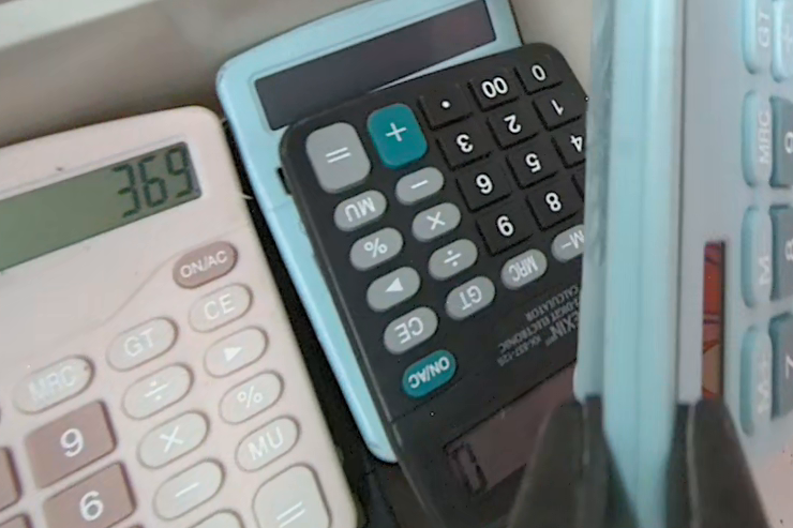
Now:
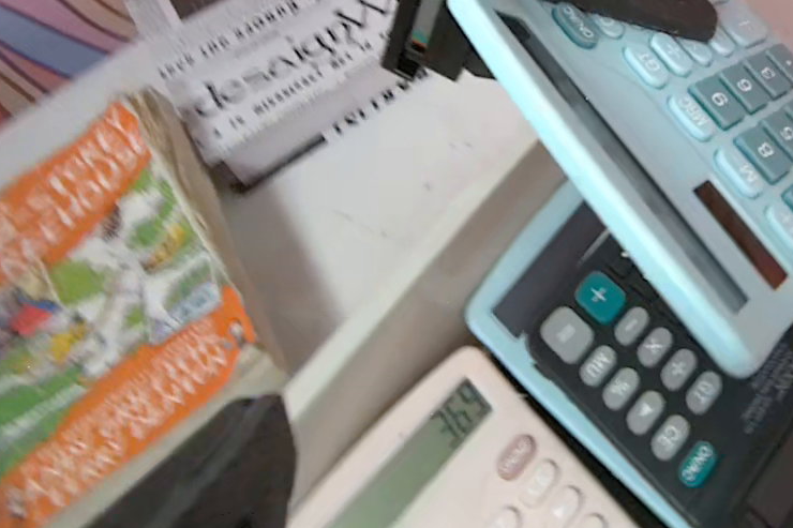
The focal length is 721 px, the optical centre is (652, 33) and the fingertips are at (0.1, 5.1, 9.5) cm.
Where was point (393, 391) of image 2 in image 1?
[73, 114]
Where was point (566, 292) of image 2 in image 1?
[357, 110]
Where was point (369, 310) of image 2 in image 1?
out of view
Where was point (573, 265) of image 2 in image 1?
[381, 83]
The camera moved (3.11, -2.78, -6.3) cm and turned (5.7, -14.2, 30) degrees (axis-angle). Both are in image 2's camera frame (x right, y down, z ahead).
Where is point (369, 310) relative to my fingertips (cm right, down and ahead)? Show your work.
Match in image 1: out of view, so can't triangulate
Depth ≈ 28.8 cm
Right of the camera ≈ -11.3 cm
Down from the camera ≈ 10.3 cm
Offset = (right, down, depth) - fingertips = (-11.3, 10.3, 28.8) - (0.1, 5.1, 9.5) = (-11.4, 5.2, 19.3) cm
Would the fingertips close on that exact spot? no
